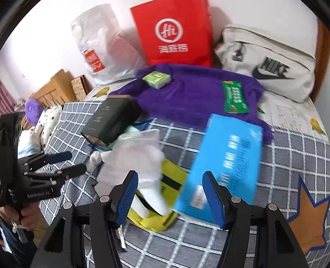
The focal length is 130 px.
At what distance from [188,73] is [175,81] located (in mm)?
57

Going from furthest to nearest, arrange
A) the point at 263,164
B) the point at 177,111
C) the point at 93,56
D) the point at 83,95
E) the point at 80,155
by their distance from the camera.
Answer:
the point at 83,95
the point at 93,56
the point at 80,155
the point at 177,111
the point at 263,164

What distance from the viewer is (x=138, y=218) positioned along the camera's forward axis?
0.15m

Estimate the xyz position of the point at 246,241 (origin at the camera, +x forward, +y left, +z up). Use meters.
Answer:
(0.037, -0.037, -0.049)

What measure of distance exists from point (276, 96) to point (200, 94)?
239mm

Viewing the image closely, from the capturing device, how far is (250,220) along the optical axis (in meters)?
0.05

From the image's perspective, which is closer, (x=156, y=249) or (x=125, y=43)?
(x=156, y=249)

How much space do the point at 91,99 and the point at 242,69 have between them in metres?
0.54

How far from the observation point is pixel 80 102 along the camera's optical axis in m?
0.42

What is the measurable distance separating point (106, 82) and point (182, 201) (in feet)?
1.74

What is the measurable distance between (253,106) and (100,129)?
1.019 ft

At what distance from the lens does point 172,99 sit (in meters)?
0.33

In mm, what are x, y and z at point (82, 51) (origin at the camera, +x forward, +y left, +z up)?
(355, 309, 311)

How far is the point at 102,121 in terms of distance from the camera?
245 millimetres

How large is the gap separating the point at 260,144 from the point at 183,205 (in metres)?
0.13

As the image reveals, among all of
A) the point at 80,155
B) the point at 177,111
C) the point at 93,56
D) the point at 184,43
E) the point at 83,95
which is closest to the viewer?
the point at 177,111

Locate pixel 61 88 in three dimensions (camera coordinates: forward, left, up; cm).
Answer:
(70.1, 74.6, 33.6)

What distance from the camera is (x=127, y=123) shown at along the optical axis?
0.29 metres

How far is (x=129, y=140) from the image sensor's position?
0.22 m

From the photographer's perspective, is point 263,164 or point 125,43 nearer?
point 263,164

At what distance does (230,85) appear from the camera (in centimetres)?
30.8

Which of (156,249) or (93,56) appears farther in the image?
(93,56)

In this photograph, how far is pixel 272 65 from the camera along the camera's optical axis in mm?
234
